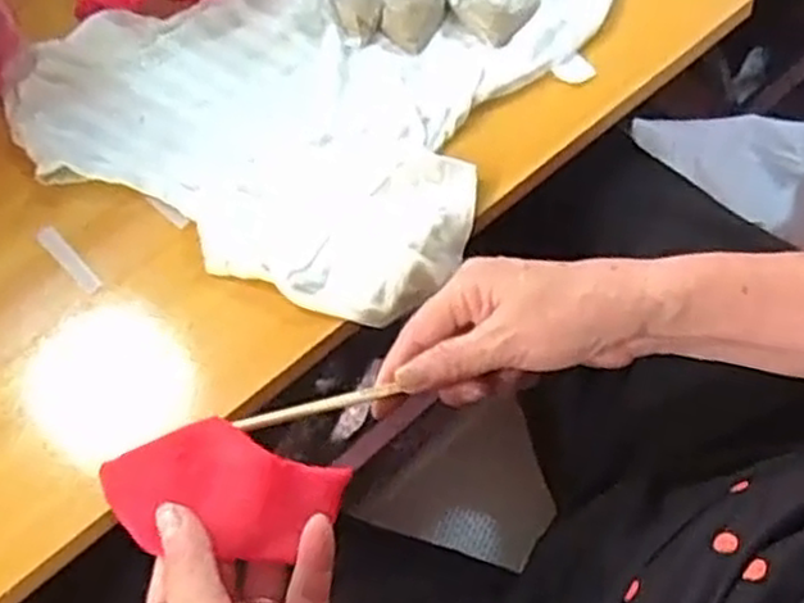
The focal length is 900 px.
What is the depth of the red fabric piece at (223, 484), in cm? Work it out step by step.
Opposite edges: (99, 476), (341, 503)
Actual span ≈ 10.6 cm
Apparent span = √((341 − 99)² + (503 − 476)²) = 244 px
Distance = focal length × actual span ÷ apparent span = 900 × 10.6 ÷ 244 = 39.1 cm
